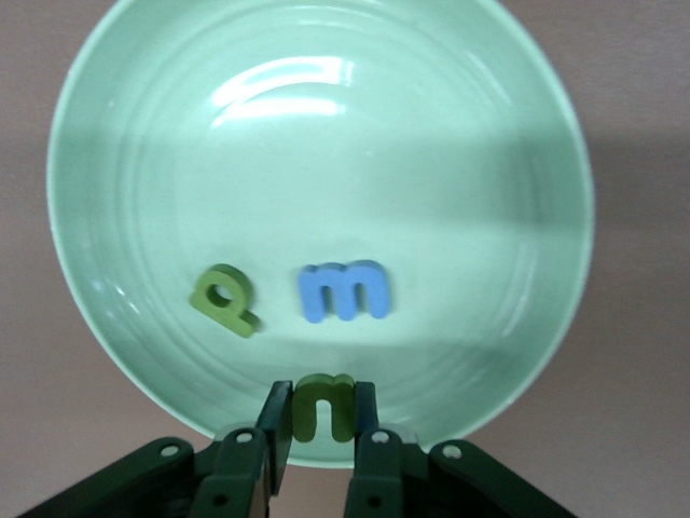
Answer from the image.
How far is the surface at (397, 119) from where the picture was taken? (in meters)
0.154
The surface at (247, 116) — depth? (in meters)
0.161
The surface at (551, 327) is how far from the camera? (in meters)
0.150
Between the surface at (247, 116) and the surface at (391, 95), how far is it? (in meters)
0.056
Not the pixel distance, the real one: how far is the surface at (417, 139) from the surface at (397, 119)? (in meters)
0.011
